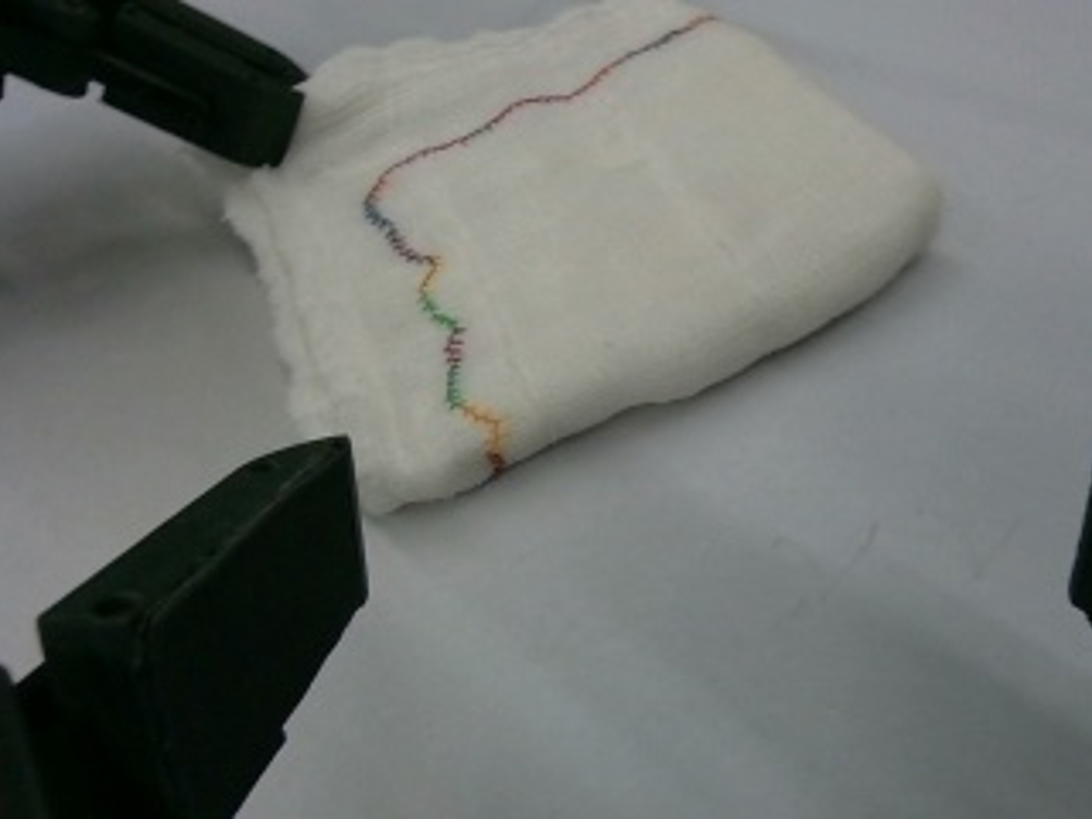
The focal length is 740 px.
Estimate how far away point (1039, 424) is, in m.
0.14
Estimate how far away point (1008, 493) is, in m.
0.14
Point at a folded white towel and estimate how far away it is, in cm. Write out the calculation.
Pixel: (609, 240)
Edge pixels: (273, 327), (826, 93)
Span in pixels = sqrt((826 - 273)**2 + (327 - 93)**2) = 600 px
True span ~ 14.5 cm
Depth = focal length * true span / span in pixels = 740 * 14.5 / 600 = 17.9 cm
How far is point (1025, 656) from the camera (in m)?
0.12
